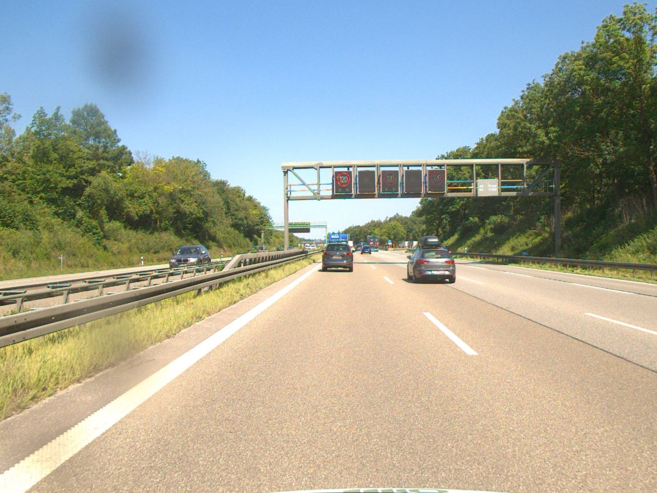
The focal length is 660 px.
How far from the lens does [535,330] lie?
1181 centimetres

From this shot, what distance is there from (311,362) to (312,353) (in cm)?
98

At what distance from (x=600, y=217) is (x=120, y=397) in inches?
2127

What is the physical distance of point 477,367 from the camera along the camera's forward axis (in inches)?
324

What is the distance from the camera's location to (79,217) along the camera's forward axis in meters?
75.5

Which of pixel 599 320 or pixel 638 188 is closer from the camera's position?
pixel 599 320

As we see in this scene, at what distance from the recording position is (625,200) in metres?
52.1

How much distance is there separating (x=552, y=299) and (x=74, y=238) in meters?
61.9

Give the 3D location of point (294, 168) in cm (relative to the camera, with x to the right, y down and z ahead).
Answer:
(-284, -620, 5558)

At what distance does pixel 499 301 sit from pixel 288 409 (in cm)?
1274

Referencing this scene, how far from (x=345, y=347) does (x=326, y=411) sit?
12.6ft

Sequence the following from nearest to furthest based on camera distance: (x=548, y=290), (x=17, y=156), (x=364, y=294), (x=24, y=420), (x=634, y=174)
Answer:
(x=24, y=420)
(x=364, y=294)
(x=548, y=290)
(x=634, y=174)
(x=17, y=156)

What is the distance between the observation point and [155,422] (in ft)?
18.8

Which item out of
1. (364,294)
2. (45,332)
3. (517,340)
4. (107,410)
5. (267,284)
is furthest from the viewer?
(267,284)

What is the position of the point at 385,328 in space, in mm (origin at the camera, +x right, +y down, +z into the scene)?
(1046, 1439, 12151)

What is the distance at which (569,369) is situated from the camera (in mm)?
8064

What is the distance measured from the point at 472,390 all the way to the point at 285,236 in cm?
4821

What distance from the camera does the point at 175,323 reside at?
38.0 ft

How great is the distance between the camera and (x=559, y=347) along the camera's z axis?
979 cm

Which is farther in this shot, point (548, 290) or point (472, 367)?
point (548, 290)

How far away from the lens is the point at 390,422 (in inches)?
227

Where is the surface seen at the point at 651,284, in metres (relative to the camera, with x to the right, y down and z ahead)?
(12.46, 1.42, 25.03)

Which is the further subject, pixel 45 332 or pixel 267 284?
pixel 267 284
